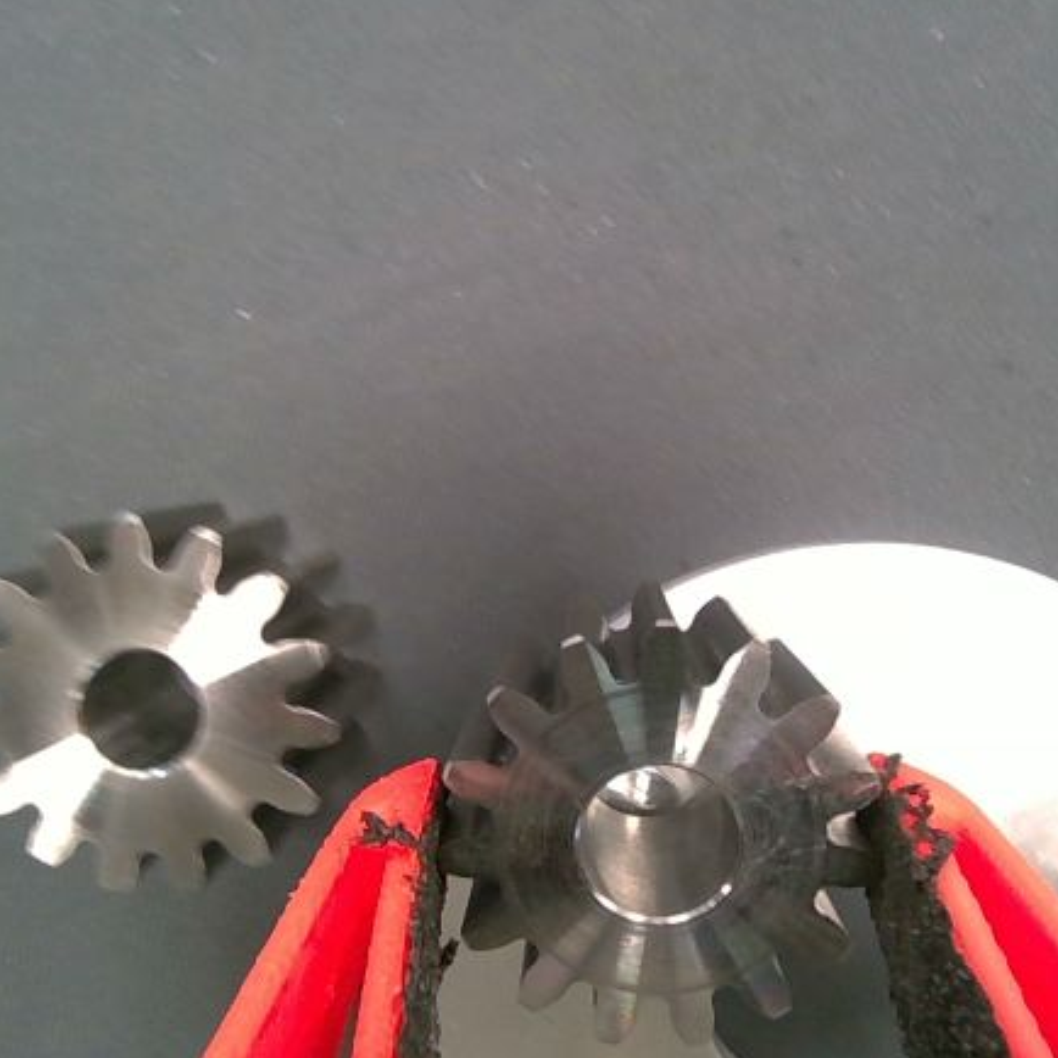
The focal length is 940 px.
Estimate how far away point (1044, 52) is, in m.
0.138
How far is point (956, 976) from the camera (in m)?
0.070
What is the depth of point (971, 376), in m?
0.143
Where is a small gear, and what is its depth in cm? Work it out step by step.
Location: (145, 725)
Endpoints: (131, 514), (156, 860)
Size in pixels = sqrt((156 - 131)**2 + (860 - 514)**2) = 347 px
Physical size ~ 4.5 cm
Distance from the camera = focal length * physical size / size in pixels = 940 * 4.5 / 347 = 12.2 cm
